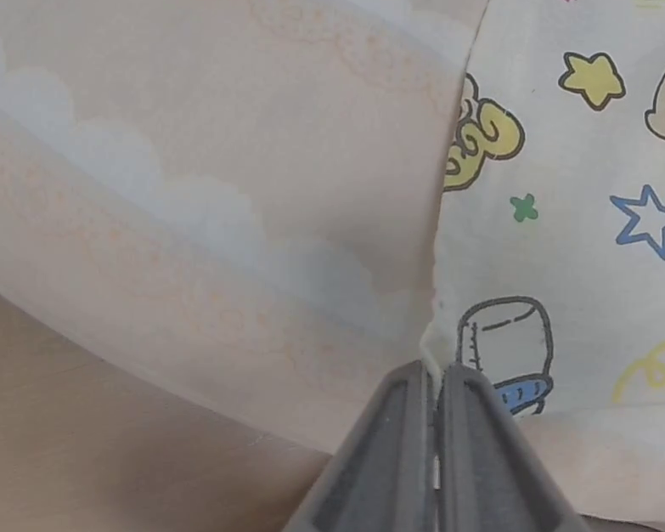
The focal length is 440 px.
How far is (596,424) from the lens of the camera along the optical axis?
113 millimetres

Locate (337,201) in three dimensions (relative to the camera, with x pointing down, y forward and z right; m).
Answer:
(-0.016, 0.110, 0.001)

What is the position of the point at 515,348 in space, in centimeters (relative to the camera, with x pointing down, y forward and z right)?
(2.2, 10.4, 4.4)

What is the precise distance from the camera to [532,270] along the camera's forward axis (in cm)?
10.5

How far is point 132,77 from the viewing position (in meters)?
0.109

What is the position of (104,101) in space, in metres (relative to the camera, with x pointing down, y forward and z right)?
(-0.040, 0.108, -0.062)

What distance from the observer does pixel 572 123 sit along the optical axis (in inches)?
4.44

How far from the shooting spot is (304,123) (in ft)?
0.363

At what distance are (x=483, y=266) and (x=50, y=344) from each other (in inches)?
4.35

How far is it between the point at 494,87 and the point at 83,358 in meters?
0.132

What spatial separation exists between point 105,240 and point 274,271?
0.043 metres

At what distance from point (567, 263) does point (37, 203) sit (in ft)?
0.453

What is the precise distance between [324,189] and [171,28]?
63 mm

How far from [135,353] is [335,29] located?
0.330 feet

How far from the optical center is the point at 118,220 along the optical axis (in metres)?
0.108

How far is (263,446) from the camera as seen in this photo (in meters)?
0.113

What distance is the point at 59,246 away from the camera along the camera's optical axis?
0.354 feet

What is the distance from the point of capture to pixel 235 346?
0.361 feet
